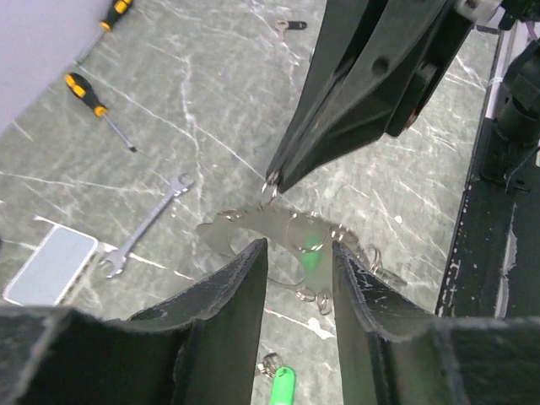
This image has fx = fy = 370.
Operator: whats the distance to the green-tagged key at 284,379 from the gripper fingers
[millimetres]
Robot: Approx. 299 millimetres.
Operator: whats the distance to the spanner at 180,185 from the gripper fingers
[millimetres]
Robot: Approx. 414 millimetres.
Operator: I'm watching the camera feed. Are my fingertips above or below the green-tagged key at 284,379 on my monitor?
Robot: Above.
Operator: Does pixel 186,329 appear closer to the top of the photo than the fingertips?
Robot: No.
